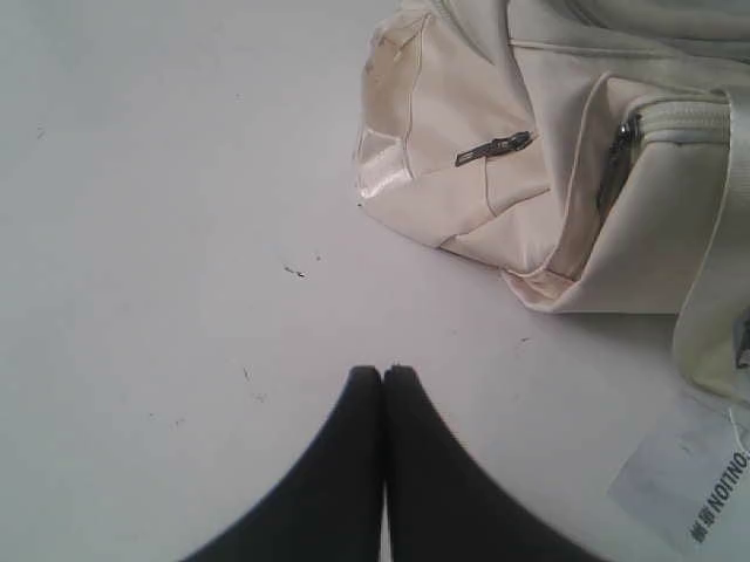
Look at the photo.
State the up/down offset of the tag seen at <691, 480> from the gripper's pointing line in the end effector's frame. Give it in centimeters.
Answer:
8.9 cm down
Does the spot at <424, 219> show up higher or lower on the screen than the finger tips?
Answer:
Higher
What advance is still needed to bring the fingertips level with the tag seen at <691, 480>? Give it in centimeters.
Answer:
8.0 cm
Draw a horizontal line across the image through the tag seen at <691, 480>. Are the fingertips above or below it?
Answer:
Above
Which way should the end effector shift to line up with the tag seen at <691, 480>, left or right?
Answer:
Right
